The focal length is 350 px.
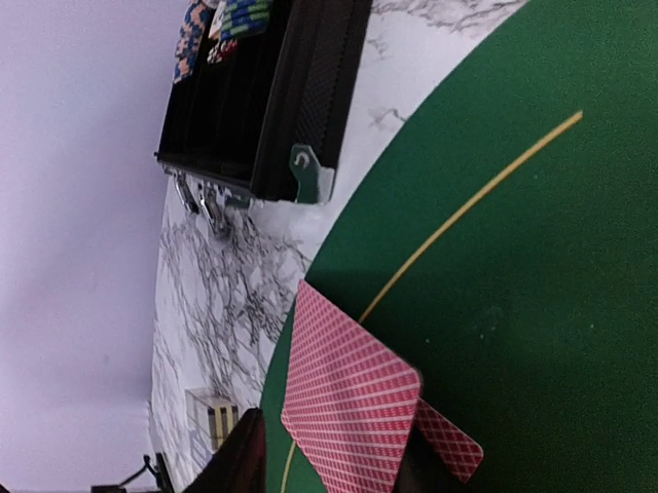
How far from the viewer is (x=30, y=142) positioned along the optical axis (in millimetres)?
372

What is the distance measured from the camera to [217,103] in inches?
10.18

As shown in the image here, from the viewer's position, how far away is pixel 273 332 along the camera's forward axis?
6.74 inches

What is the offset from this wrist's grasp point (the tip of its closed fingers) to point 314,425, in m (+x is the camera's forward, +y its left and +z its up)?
(0.031, 0.004, -0.018)

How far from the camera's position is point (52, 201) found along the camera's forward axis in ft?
1.360

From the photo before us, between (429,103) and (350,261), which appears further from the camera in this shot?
(350,261)

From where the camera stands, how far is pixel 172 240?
0.403 metres

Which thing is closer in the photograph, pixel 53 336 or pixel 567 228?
pixel 567 228

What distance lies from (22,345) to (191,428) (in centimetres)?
44.9

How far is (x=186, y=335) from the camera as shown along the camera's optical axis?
1.050ft

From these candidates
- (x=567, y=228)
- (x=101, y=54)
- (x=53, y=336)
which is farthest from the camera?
(x=53, y=336)

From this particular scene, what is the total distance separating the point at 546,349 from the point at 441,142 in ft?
0.205

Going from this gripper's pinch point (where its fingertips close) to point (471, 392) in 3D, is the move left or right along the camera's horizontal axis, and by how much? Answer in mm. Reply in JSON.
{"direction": "right", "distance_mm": 38}

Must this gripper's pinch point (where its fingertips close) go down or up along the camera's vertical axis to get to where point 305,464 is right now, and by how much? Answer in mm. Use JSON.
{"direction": "down", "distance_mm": 46}

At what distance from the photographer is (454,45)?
0.092 meters

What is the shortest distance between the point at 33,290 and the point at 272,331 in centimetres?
49.6

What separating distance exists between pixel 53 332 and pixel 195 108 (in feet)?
1.520

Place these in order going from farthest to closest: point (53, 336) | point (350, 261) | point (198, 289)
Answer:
1. point (53, 336)
2. point (198, 289)
3. point (350, 261)

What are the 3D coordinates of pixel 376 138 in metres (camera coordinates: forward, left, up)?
(0.121, -0.020, 0.037)

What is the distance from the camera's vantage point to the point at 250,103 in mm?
162

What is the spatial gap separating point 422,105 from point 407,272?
0.052 meters

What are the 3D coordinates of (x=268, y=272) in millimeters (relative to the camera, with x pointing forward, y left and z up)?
(180, 27, -15)

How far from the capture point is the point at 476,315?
82 millimetres

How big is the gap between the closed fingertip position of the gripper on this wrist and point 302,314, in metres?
0.054

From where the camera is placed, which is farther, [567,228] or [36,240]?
[36,240]

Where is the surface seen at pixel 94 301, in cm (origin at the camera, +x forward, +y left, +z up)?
(48.7, 36.6, -9.2)

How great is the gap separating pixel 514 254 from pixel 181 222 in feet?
1.157
